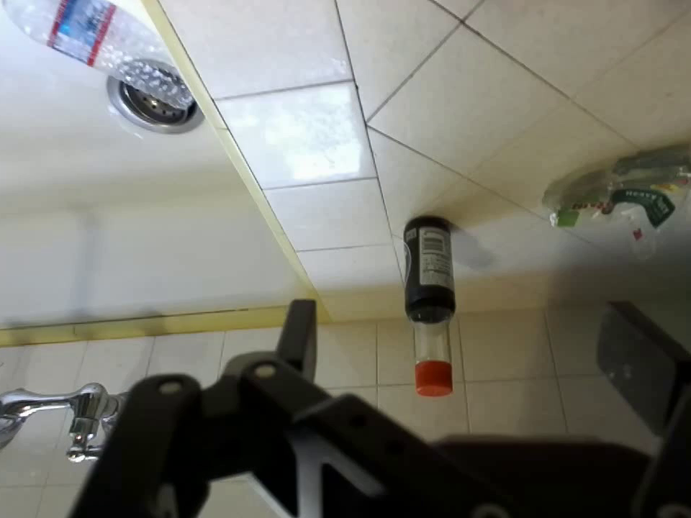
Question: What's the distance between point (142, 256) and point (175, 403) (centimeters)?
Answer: 73.4 centimeters

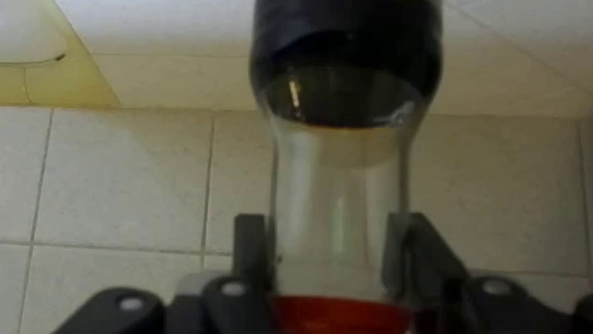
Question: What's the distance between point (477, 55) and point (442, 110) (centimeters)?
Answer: 6.8 centimeters

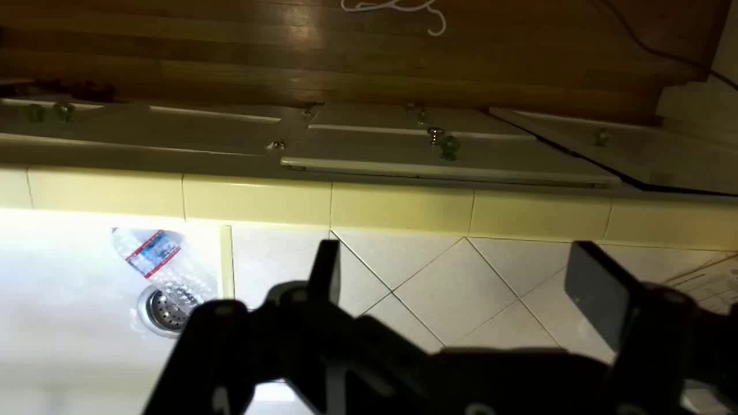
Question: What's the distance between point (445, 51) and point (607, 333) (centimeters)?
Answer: 95.1 centimeters

